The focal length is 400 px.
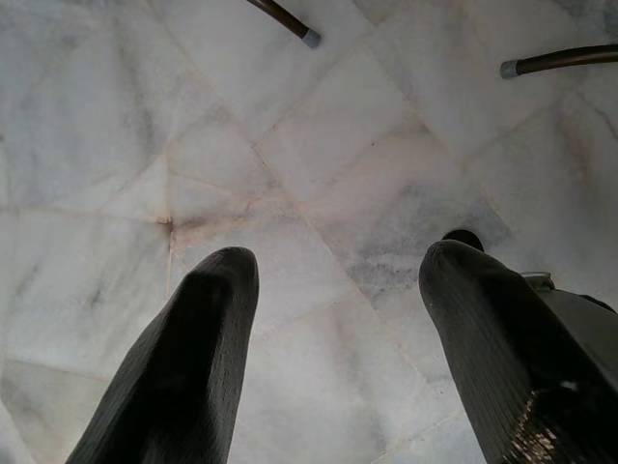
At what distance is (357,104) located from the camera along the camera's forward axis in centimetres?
67.1

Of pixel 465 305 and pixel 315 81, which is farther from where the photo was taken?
pixel 315 81

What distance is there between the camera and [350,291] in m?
0.666

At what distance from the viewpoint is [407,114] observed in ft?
2.142

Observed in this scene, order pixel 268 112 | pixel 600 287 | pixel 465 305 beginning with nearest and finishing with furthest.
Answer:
pixel 465 305 < pixel 600 287 < pixel 268 112

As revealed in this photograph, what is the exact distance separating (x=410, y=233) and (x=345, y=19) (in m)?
0.390

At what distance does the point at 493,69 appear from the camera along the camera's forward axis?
2.066 ft

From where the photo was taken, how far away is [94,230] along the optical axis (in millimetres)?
797

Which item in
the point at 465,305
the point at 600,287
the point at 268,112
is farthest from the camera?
the point at 268,112

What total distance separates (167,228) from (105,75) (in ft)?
1.165

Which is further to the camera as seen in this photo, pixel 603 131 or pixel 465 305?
pixel 603 131

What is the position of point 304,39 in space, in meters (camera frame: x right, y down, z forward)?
(-0.009, -0.339, 0.691)

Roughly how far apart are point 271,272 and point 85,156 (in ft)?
1.553

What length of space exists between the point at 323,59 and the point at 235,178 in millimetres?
263

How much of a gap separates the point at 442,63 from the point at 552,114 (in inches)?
7.54

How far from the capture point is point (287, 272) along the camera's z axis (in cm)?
69.0

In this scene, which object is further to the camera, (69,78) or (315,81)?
(69,78)

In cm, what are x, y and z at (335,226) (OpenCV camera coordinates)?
(4.4, -0.6, 67.2)

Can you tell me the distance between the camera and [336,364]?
67.2 cm

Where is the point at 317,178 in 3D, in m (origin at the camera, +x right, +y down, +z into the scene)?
(0.013, -0.091, 0.682)

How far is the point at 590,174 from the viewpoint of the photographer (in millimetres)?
596

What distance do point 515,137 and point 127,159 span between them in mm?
710

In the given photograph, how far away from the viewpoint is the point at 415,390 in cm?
64.5
